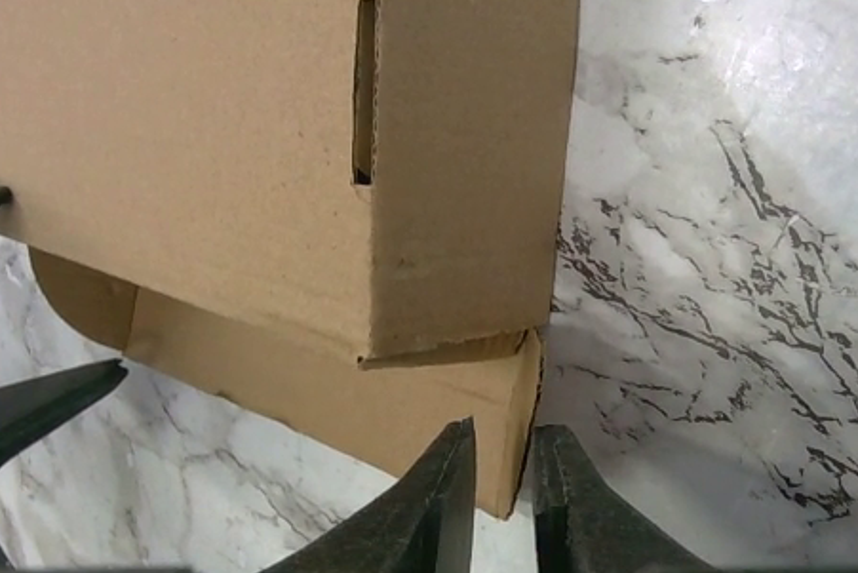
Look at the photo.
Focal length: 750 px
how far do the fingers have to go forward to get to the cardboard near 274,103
40 mm.

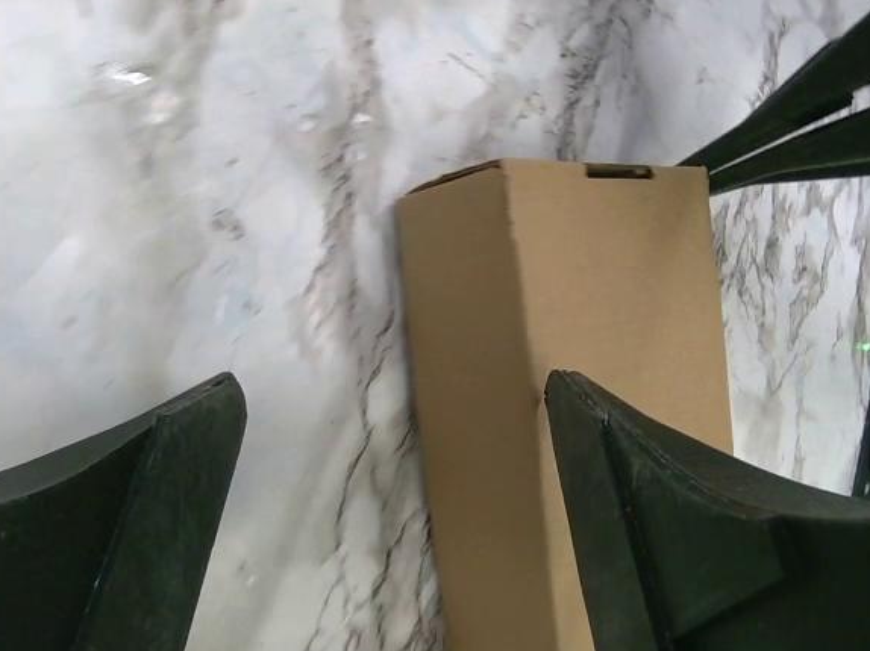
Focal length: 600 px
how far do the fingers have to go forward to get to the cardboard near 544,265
30 mm.

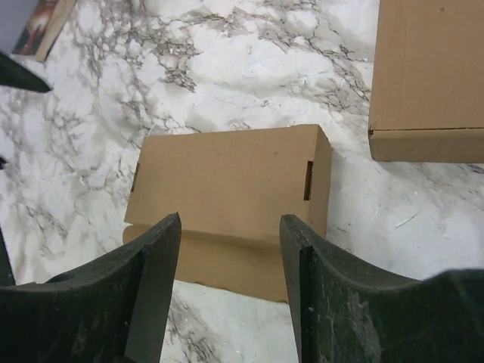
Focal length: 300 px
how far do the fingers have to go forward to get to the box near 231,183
73 mm.

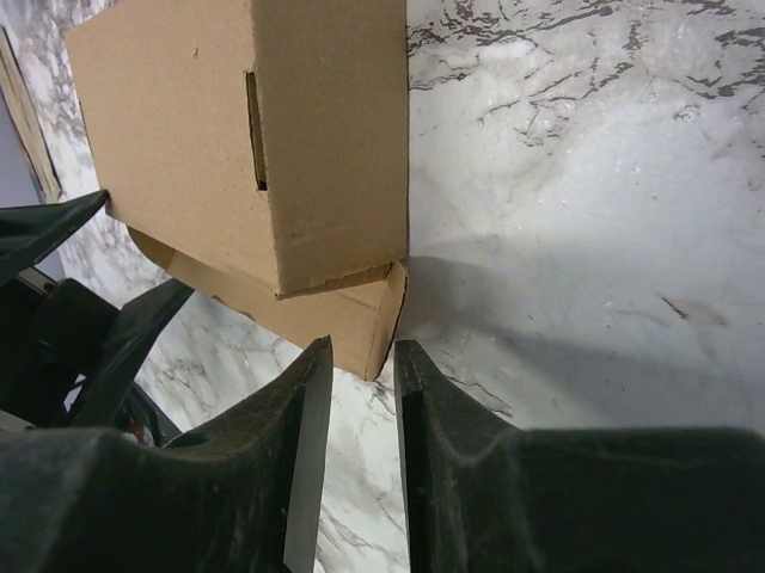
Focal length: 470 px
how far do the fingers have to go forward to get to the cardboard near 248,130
33 mm.

